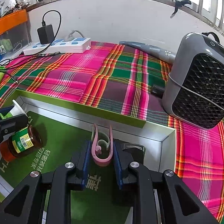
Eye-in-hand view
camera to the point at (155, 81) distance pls It's 22.1 centimeters away.
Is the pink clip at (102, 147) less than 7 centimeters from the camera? No.
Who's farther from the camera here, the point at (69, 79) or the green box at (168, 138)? Farther: the point at (69, 79)
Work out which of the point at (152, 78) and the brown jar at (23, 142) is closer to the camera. The brown jar at (23, 142) is the nearer one.
